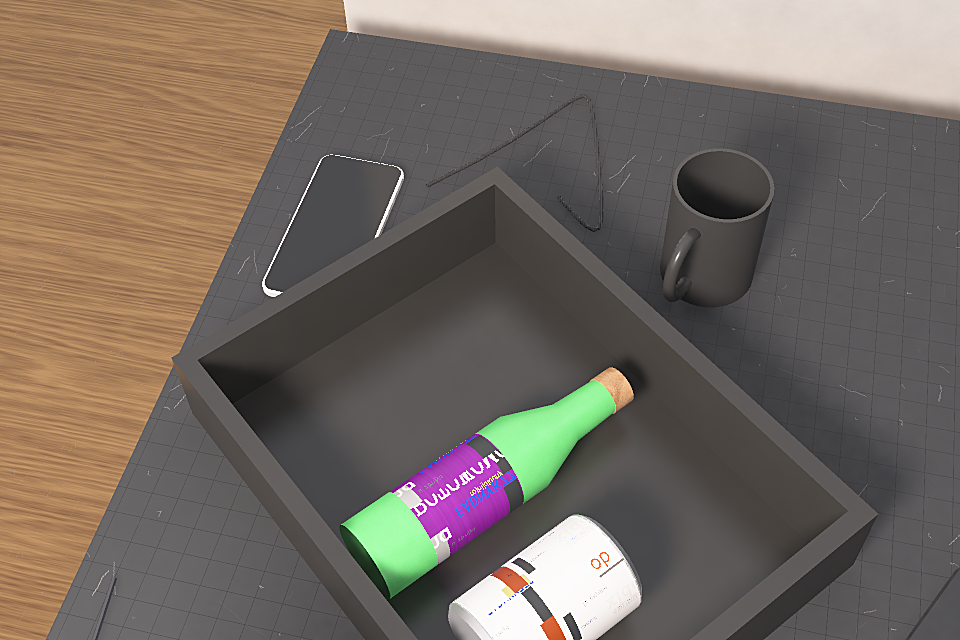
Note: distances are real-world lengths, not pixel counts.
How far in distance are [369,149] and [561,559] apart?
0.47 meters

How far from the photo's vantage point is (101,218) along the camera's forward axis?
2.05 m

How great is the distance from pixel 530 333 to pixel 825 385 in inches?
9.13

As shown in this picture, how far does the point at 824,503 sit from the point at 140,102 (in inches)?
66.26

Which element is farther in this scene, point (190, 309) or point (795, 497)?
point (190, 309)

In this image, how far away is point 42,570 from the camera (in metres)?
1.68

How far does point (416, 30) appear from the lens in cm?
129.7

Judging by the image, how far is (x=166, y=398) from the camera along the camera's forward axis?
97.1cm

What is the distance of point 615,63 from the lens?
4.165 ft

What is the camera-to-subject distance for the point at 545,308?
3.321ft

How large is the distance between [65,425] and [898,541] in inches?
50.71

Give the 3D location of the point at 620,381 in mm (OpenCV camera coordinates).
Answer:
(103, 45, 915)

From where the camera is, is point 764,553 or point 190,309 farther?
point 190,309

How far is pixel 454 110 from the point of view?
3.789 ft

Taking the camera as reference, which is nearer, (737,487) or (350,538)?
(350,538)

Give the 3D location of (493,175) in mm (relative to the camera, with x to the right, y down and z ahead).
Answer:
(11, -116, 1003)

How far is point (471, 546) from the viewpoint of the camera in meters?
0.89
